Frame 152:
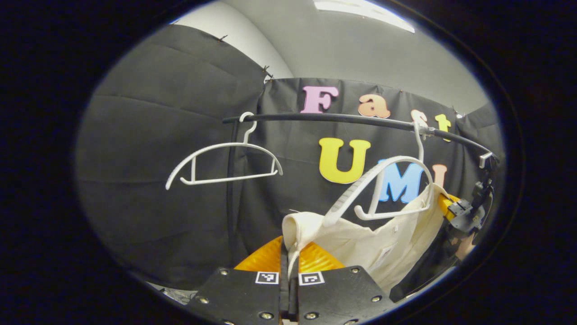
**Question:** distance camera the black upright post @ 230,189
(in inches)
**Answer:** 16.6 inches

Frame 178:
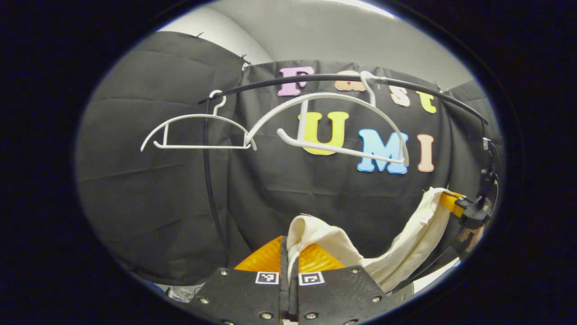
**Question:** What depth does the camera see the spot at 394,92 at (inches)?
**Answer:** 29.3 inches

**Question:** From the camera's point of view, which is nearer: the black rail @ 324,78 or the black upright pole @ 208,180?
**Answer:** The black rail

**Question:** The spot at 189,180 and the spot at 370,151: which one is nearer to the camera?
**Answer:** The spot at 189,180

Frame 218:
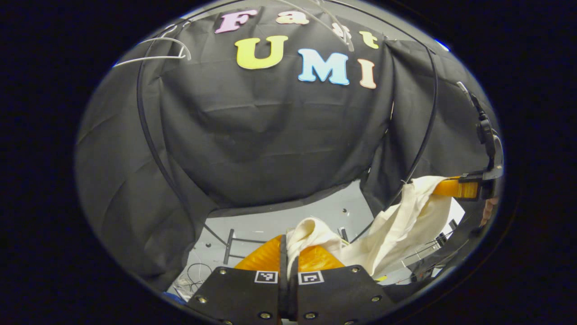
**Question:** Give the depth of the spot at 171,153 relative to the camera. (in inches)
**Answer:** 29.6 inches

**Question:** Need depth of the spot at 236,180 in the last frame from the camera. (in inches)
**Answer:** 38.6 inches

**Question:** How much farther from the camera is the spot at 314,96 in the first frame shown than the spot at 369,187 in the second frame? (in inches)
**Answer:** 12.2 inches

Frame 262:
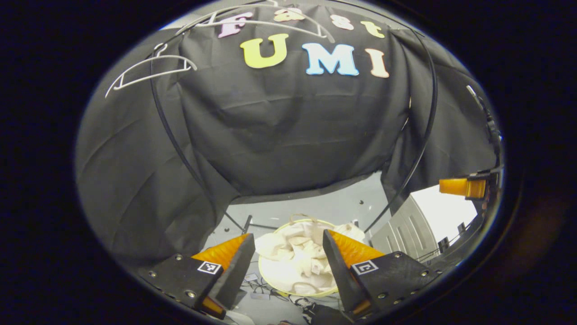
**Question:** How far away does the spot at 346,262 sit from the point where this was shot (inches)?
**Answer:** 3.3 inches

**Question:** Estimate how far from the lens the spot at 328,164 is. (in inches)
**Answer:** 44.7 inches

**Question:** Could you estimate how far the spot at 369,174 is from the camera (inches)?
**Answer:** 53.1 inches

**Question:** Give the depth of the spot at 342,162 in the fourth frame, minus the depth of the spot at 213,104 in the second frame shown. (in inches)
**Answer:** 10.5 inches

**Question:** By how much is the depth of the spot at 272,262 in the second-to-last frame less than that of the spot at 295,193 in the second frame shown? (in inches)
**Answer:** 33.0 inches

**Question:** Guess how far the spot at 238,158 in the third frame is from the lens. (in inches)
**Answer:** 35.3 inches

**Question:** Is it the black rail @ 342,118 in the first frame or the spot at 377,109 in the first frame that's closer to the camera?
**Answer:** The black rail @ 342,118 in the first frame

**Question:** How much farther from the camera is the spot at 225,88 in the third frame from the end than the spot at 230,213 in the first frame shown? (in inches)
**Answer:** 20.2 inches

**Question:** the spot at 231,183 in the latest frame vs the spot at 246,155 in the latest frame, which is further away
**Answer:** The spot at 231,183 in the latest frame

